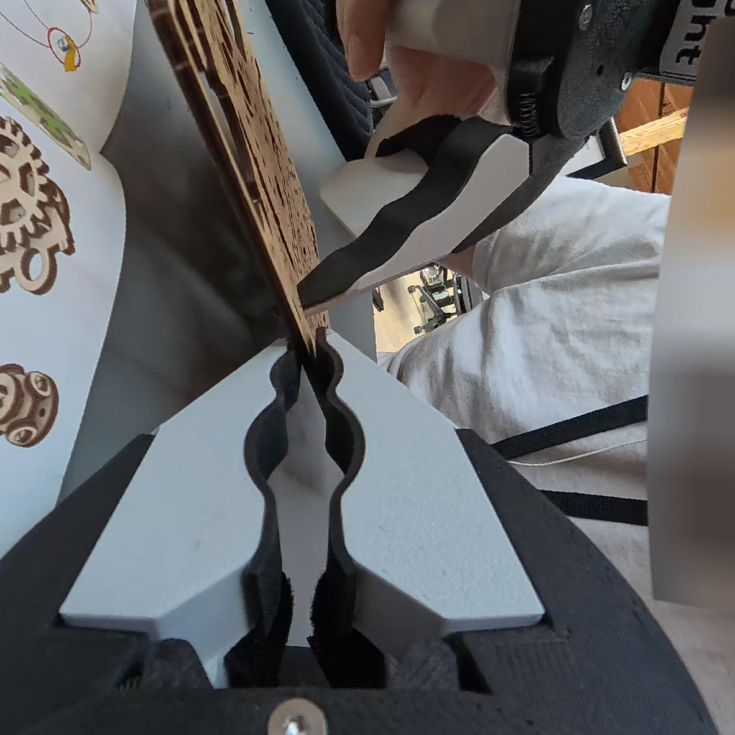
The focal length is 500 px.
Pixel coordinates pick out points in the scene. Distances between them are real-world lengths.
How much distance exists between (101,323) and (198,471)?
47 mm

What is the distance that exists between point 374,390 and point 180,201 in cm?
11.7

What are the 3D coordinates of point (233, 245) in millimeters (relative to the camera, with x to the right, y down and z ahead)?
(-58, -51, 205)

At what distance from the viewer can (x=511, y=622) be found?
0.214ft

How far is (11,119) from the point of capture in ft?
0.32

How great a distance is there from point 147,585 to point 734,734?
0.32 m

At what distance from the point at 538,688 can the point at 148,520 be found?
0.186 feet

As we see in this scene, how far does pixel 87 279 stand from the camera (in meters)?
0.10

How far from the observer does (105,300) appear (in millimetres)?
108

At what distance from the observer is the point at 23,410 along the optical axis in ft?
0.29

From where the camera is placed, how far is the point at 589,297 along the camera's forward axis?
0.38 metres

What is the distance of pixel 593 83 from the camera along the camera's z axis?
17.7 cm

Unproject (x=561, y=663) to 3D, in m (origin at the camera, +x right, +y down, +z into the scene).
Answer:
(0.022, 0.035, 0.061)

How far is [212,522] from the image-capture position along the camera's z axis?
0.07m

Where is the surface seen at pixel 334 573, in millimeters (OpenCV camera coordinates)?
(-6, 31, 74)

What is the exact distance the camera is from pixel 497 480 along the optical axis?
0.09 meters
